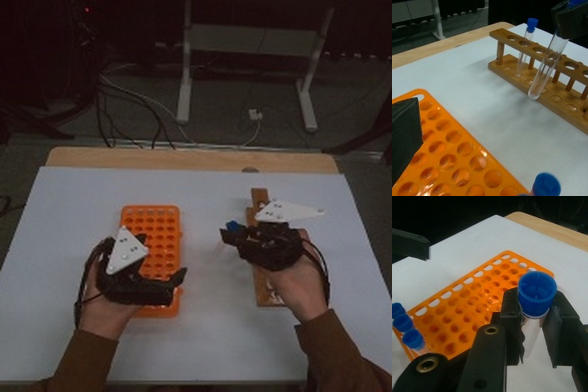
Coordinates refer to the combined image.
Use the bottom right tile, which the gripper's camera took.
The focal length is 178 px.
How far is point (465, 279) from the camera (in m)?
0.32
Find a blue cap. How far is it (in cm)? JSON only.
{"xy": [537, 292], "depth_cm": 7.2}
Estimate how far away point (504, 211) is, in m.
1.50
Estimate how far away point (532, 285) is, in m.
0.07
